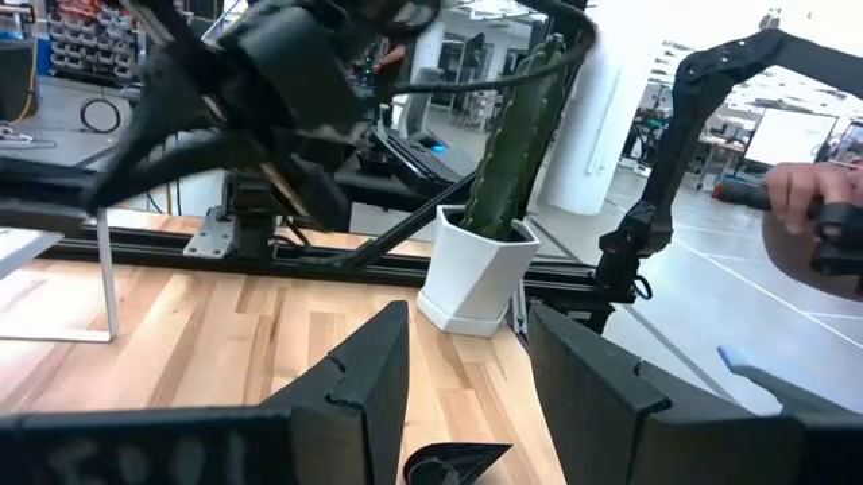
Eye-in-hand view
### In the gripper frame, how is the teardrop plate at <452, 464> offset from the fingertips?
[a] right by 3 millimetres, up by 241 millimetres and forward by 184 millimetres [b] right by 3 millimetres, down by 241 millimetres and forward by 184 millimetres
b

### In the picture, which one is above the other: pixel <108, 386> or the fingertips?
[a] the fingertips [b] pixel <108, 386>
a

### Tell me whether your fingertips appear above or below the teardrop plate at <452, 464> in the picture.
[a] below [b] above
b

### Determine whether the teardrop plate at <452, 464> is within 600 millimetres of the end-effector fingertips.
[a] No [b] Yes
b

